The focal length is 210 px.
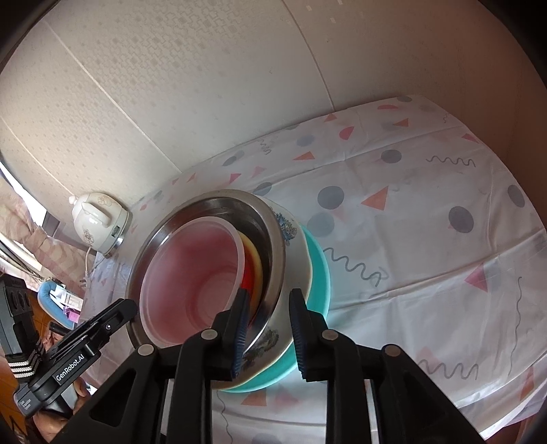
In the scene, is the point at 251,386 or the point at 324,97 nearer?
the point at 251,386

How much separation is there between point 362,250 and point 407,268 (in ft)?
0.151

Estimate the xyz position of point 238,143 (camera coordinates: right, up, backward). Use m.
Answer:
(-0.068, 0.211, -0.432)

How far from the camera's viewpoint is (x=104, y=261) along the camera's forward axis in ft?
1.539

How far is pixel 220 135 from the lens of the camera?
413mm

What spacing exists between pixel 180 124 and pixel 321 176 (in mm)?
333

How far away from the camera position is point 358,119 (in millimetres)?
286

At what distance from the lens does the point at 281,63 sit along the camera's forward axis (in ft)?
0.948

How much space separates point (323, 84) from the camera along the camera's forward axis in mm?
324

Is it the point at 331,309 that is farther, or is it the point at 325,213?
the point at 325,213

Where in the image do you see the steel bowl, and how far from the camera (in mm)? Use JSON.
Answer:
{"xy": [219, 202], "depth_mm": 182}

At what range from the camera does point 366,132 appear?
0.260m

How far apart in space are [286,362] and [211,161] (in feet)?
1.381

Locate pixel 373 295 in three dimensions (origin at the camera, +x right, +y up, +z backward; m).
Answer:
(0.087, -0.047, -0.156)

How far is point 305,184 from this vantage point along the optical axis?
256 millimetres

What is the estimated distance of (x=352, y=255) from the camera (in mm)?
183

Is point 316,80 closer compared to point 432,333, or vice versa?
point 432,333

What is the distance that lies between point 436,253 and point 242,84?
1.348 ft
